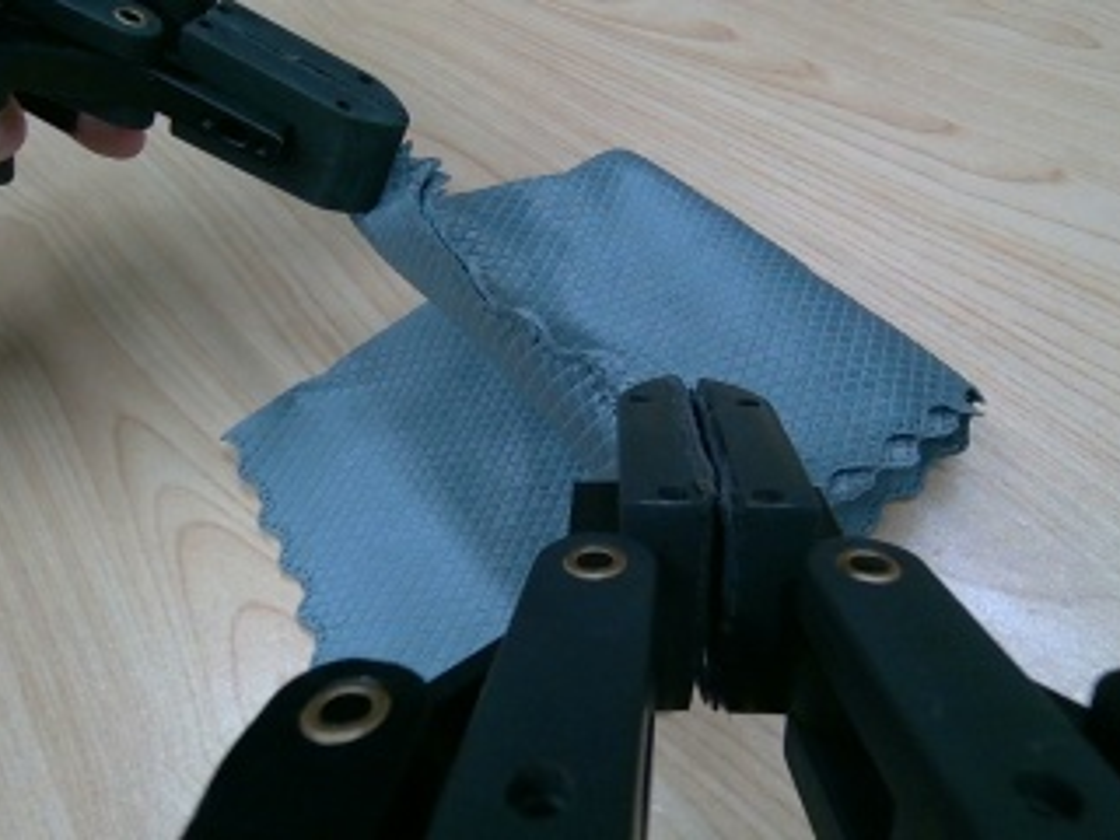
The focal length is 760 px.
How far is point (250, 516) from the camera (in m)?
0.18
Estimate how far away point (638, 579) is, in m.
0.07
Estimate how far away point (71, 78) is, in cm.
12.7
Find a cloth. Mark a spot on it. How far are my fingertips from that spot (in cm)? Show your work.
Where the fingertips would meet: pixel (684, 478), depth ≈ 11.2 cm
Cloth: pixel (596, 281), depth ≈ 16.5 cm
Ahead = object depth − fingertip depth = 16.5 − 11.2 = 5.3 cm
Right of the fingertips ≈ -1.5 cm
Down from the fingertips ≈ -3.9 cm
Total distance = √(ahead² + right² + down²) = √(5.3² + (-1.5)² + (-3.9)²) = 6.7 cm
